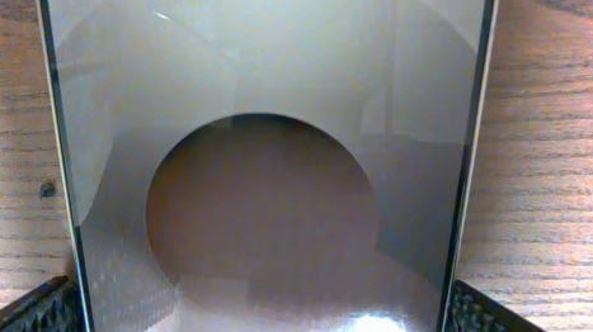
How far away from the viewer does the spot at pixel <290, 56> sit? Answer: It's 0.074 m away.
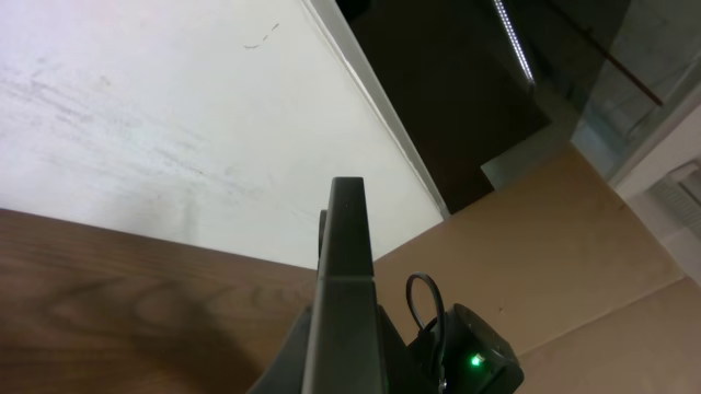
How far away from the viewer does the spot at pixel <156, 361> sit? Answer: It's 0.403 m away.
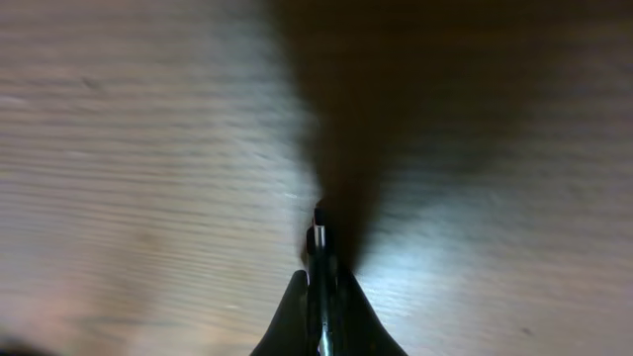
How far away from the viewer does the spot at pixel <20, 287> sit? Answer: It's 0.175 m away.
